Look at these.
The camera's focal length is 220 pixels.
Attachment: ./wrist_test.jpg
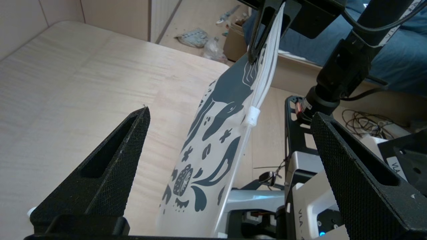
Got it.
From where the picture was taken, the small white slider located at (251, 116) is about one hundred thirty-three millimetres away.
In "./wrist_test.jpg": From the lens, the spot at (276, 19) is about one hundred eighty-six millimetres away.
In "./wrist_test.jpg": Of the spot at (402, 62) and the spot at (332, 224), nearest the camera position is the spot at (332, 224).
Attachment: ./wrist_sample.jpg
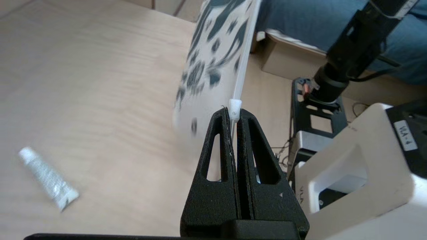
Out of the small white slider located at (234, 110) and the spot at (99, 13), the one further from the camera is the spot at (99, 13).
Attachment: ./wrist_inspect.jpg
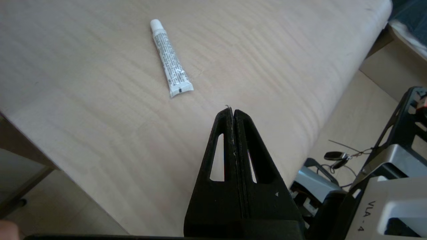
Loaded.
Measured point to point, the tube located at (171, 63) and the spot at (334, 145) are one thousand one hundred thirty-three millimetres apart.
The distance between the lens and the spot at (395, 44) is one thousand one hundred twenty-three millimetres.
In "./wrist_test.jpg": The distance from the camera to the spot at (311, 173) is five hundred millimetres.
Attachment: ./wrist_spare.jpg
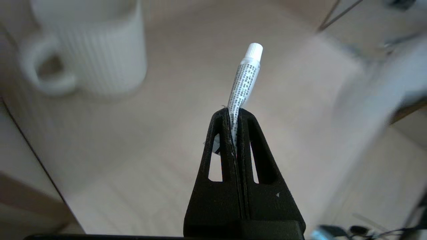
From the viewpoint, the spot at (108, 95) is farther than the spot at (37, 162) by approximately fifty-seven millimetres.
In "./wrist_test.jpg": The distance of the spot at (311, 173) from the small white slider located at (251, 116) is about four hundred thirty-five millimetres.
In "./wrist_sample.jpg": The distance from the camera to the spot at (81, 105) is two hundred sixty-five millimetres.
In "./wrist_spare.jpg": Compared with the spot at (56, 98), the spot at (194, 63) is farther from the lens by seventy-three millimetres.
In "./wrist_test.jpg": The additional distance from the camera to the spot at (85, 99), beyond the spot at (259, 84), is one hundred sixty-seven millimetres.
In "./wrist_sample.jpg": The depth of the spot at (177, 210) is two hundred twenty-eight millimetres.
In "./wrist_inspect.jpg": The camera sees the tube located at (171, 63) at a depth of one hundred eighty-one millimetres.
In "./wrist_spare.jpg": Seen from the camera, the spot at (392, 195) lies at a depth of one thousand fifty-four millimetres.
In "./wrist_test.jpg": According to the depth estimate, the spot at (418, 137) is two hundred sixty-one millimetres from the camera.
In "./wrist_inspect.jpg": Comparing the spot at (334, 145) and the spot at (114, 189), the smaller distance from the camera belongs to the spot at (114, 189).
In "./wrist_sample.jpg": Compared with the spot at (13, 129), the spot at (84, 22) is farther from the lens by one hundred twenty-one millimetres.
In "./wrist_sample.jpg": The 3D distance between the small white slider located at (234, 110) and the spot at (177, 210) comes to one hundred fifty-four millimetres.
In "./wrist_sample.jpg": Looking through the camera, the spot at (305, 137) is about five hundred eight millimetres away.
